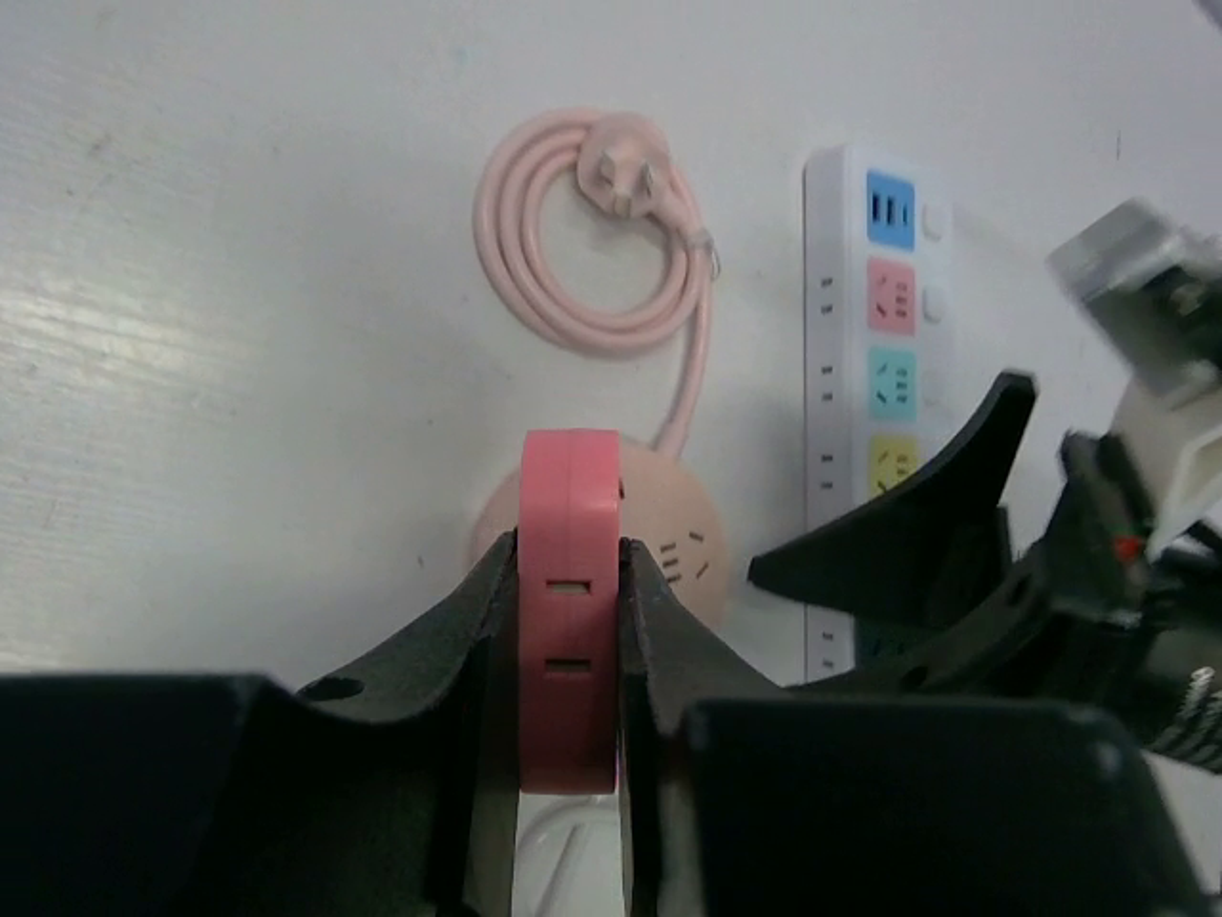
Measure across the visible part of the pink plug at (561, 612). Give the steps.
Physical size ≈ 1.3 cm
Endpoints: (520, 612), (617, 612)
Size in pixels = 617 − 520 = 97 px
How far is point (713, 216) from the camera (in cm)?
34.1
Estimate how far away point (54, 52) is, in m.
0.22
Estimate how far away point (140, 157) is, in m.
0.23
